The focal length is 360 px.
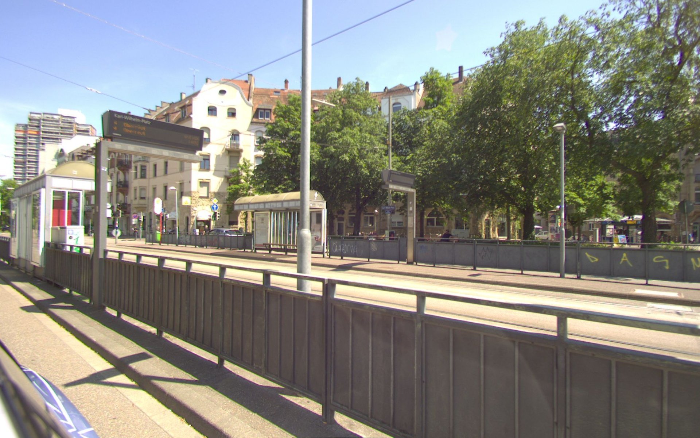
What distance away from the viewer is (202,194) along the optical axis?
46.8 metres

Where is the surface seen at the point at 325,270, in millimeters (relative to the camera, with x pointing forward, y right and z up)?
(13015, -704, -1820)

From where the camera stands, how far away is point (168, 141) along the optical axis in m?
6.71

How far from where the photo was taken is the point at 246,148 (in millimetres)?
48178

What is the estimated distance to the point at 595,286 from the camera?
8.28 m

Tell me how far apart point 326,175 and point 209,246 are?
11677 millimetres

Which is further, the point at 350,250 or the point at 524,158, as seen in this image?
the point at 524,158

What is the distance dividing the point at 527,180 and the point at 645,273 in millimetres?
14886

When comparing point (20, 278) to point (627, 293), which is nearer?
point (627, 293)

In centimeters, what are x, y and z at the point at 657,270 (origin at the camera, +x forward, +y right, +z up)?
(875, 754, -122)

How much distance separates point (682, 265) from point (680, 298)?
1.99 m

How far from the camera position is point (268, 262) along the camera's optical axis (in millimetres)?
15510

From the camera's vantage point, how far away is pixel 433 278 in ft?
34.3

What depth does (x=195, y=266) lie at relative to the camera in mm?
14424

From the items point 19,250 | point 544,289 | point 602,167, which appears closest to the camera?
point 544,289

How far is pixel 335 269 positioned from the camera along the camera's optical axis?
1289 cm

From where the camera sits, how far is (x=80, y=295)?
7.24 metres

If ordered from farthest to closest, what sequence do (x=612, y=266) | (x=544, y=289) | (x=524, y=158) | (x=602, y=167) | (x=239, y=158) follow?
(x=239, y=158) > (x=524, y=158) > (x=602, y=167) > (x=612, y=266) > (x=544, y=289)

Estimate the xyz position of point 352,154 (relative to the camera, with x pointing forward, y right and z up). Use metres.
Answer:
(25.15, 0.53, 4.24)

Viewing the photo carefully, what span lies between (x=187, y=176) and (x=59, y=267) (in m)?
42.0

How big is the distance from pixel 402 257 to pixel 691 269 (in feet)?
25.5

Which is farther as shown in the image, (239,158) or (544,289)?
(239,158)

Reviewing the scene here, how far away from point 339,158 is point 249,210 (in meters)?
11.5
